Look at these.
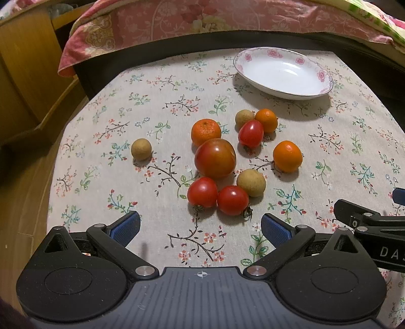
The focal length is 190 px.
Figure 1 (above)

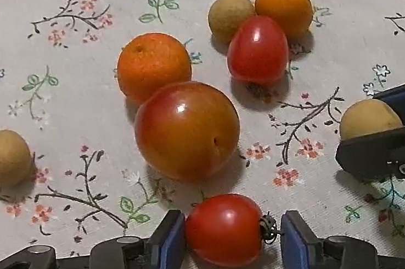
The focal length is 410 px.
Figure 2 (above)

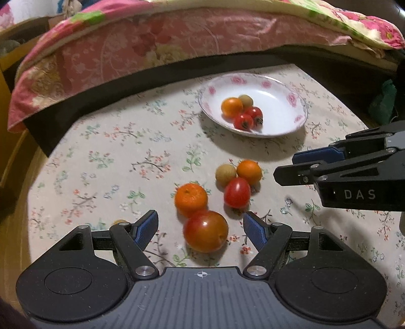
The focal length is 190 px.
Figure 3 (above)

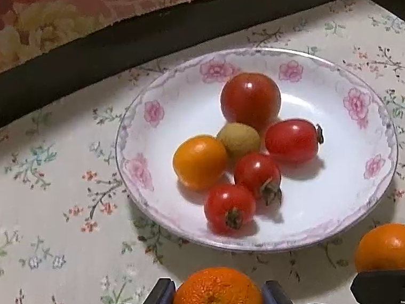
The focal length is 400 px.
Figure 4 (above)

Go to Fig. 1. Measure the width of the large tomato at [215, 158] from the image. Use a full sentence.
The real width of the large tomato at [215, 158] is roughly 0.041 m.
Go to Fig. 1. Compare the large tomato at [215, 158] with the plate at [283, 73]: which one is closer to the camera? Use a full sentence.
Between the large tomato at [215, 158] and the plate at [283, 73], the one closer to the camera is the large tomato.
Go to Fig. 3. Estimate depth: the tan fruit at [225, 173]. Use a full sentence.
Relative to the camera, the tan fruit at [225, 173] sits at a depth of 0.215 m.
